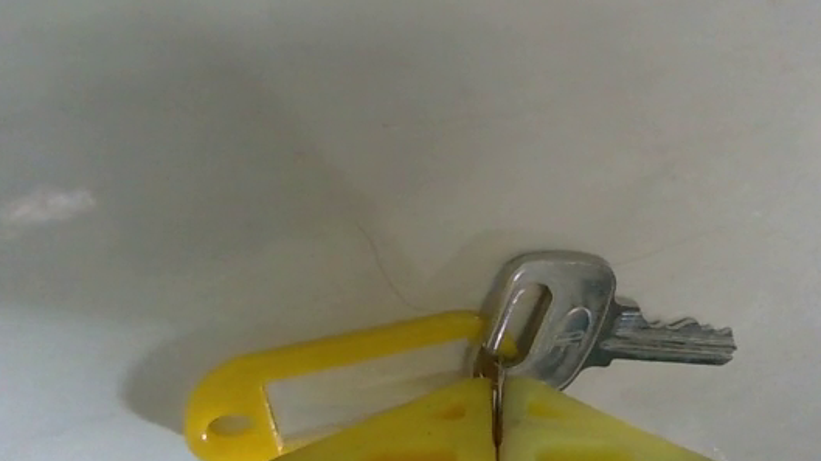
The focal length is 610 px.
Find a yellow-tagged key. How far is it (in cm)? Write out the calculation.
Location: (339, 379)
Edges: (188, 443), (465, 312)
Apparent span = √((465 - 188)² + (443 - 312)²) = 306 px
True span ≈ 4.4 cm
Distance from the camera = focal length · true span / apparent span = 610 · 4.4 / 306 = 8.8 cm
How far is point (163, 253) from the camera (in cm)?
7.2
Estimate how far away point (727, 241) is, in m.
0.099
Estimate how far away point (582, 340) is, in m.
0.098
